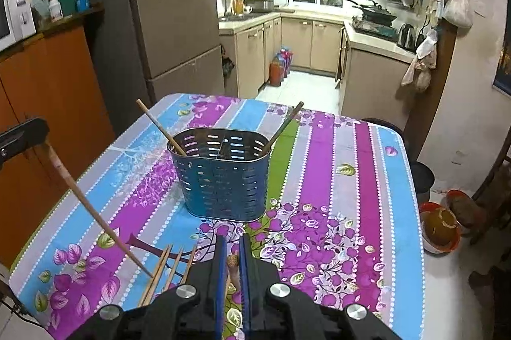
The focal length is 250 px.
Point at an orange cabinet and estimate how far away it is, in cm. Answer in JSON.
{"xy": [31, 91], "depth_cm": 62.9}
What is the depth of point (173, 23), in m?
0.87
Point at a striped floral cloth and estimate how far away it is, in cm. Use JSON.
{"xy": [332, 200], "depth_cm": 45.1}
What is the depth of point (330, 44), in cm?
248.8
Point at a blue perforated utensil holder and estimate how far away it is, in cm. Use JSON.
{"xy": [220, 176], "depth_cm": 35.5}
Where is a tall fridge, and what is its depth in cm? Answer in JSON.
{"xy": [171, 0], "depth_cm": 79.8}
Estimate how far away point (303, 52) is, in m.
2.73
